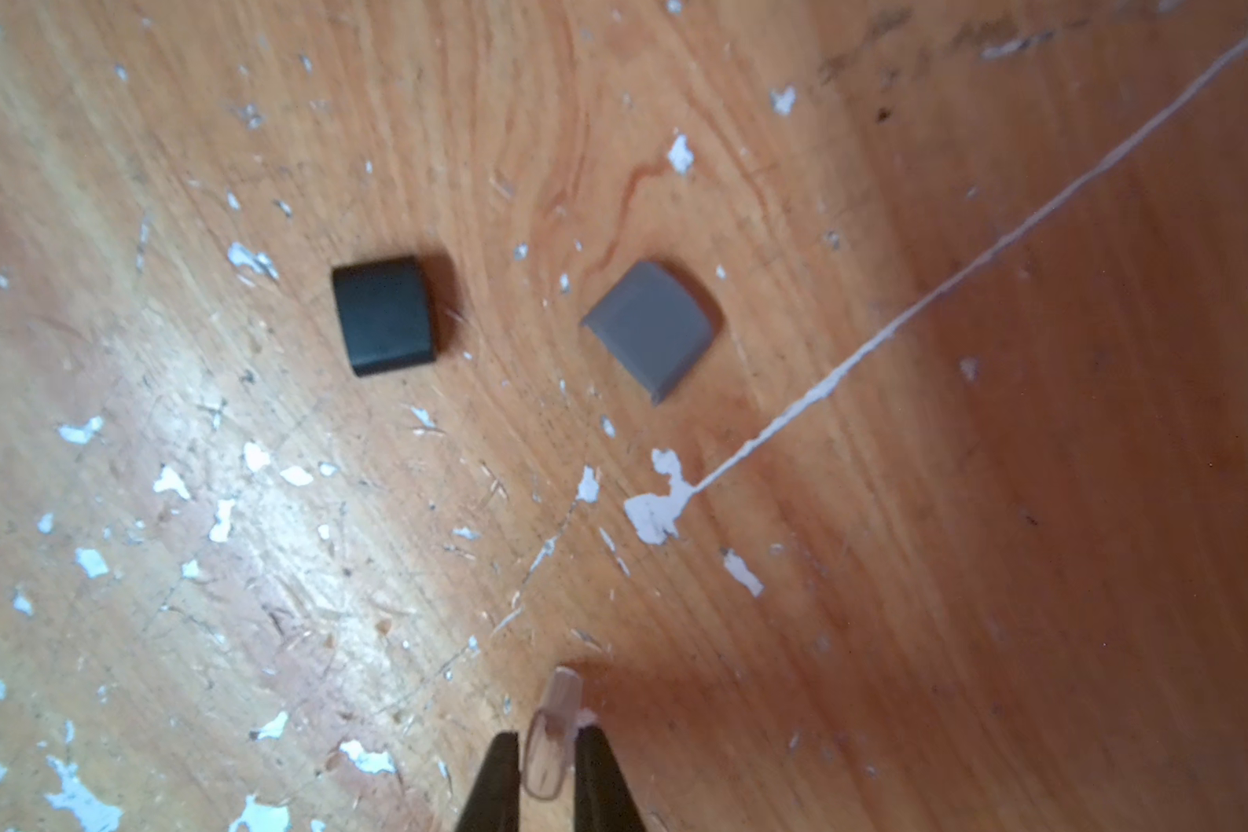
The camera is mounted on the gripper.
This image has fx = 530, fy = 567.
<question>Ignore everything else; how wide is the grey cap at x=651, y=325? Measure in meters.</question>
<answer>0.018 m</answer>
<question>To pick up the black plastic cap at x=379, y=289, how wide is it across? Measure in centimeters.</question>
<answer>1.5 cm</answer>
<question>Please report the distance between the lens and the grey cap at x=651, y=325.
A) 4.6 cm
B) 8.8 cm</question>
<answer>B)</answer>
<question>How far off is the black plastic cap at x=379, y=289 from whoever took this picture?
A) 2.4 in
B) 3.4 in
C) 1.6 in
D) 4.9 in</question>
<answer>B)</answer>
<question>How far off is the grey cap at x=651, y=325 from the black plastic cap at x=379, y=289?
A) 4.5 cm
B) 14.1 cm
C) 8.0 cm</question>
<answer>A)</answer>
